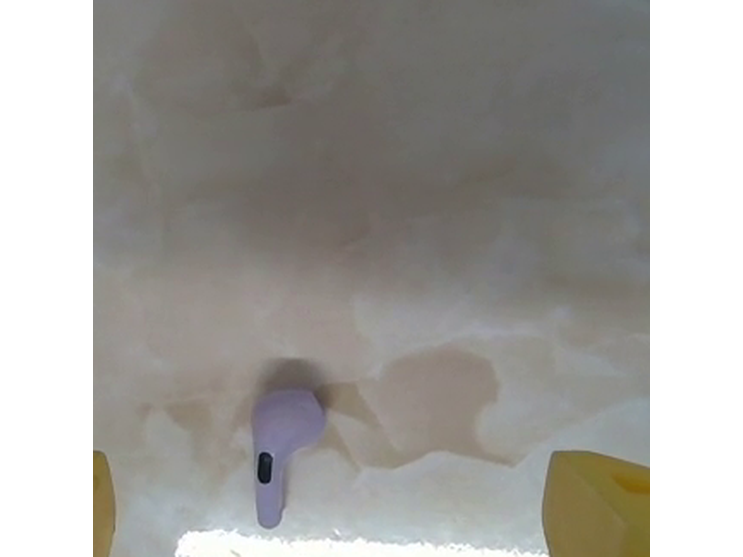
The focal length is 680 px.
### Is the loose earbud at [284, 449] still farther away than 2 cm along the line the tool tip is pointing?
yep

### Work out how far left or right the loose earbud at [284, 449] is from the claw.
left: 0.9 cm

